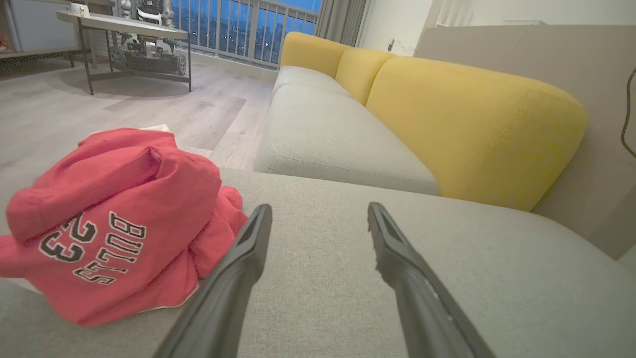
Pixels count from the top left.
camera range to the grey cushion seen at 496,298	11.9 inches.
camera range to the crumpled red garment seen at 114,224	6.5 inches.
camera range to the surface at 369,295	10.4 inches.
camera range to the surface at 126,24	54.2 inches.
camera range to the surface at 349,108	46.1 inches.
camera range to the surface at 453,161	28.5 inches.
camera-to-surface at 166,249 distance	7.5 inches.
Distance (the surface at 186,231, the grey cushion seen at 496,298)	14.6 inches.
